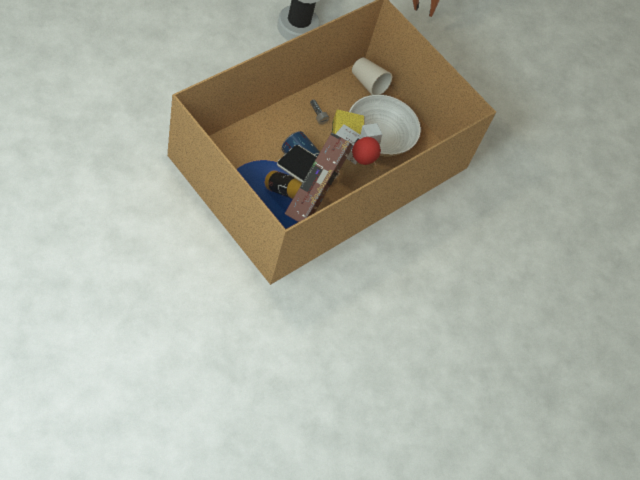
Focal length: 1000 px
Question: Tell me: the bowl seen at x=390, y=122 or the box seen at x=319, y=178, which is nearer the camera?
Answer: The nearer one is the box.

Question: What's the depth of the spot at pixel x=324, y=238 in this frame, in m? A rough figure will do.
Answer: 2.2 m from the camera.

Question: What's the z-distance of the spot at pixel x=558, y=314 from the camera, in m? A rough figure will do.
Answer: It's 2.3 m away.

